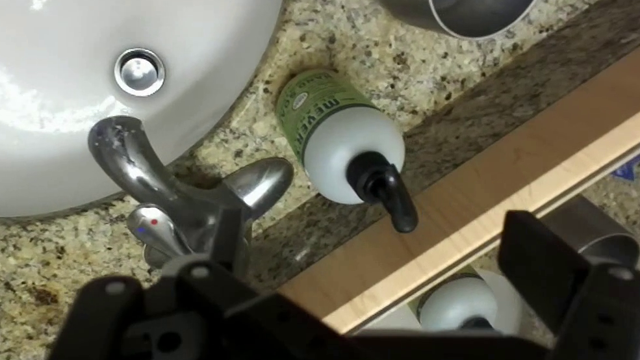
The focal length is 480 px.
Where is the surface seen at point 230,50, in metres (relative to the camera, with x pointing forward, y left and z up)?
(0.373, 0.072, 0.103)

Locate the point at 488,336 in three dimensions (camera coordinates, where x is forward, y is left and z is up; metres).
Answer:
(0.100, -0.034, -0.032)

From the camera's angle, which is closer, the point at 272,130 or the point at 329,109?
the point at 329,109

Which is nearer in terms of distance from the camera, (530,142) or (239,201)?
(530,142)

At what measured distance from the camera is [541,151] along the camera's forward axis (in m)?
0.347

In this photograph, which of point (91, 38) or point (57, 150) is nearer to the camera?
point (91, 38)

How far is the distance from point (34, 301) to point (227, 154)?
0.750 ft

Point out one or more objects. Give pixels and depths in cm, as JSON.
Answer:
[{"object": "faucet", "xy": [176, 193], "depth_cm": 34.2}, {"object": "green bottle", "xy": [348, 138], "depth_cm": 28.6}, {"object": "pump", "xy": [381, 182], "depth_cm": 26.9}]

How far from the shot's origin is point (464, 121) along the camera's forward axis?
414 mm

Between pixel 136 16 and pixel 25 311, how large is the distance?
0.294 metres

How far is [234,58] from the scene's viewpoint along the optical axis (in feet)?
1.237

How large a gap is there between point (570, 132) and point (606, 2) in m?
0.161

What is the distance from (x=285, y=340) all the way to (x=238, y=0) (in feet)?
1.057

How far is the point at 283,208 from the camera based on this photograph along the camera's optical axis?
441 mm

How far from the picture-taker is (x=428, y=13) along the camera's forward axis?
0.286m

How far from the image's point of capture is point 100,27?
33.6 centimetres

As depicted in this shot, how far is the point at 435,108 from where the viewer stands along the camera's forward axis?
0.441 metres

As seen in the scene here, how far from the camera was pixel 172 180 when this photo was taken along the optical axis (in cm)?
34.0
